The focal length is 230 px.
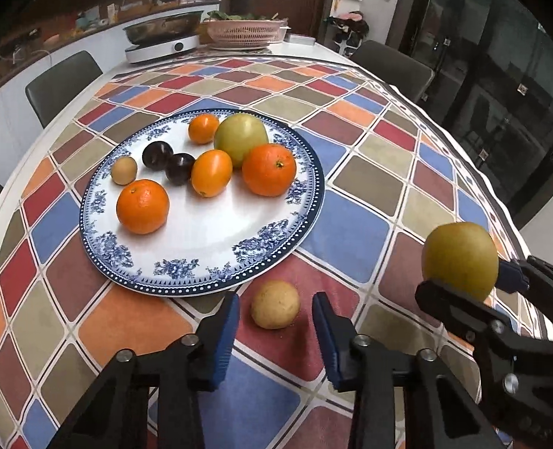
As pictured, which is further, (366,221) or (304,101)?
(304,101)

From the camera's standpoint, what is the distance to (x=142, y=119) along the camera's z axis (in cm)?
25.2

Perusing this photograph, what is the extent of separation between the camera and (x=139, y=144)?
0.201 metres

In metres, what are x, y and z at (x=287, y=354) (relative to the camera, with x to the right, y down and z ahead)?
(0.007, 0.074, 0.116)

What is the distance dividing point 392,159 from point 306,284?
0.655ft

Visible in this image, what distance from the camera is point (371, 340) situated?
0.072m

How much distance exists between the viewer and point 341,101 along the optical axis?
1.088 ft

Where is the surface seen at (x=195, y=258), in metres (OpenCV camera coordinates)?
(-0.051, 0.021, 0.136)

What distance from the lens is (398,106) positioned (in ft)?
1.266

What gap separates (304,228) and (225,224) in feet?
0.182

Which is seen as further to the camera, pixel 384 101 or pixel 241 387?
pixel 384 101

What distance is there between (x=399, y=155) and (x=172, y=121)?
282mm

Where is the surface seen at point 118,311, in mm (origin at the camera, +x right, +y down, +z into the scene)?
(-105, 55, 115)

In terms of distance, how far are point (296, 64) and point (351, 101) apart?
226mm

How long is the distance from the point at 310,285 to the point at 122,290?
0.128 metres

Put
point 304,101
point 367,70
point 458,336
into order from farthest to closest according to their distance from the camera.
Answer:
point 367,70, point 304,101, point 458,336

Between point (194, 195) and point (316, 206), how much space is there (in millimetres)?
95

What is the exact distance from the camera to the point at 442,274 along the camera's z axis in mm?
87

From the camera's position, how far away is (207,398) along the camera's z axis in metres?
0.094

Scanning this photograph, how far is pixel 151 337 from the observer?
110 millimetres

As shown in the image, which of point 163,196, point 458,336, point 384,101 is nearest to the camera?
point 458,336

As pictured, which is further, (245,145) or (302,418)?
(245,145)

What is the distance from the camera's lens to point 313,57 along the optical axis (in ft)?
1.826
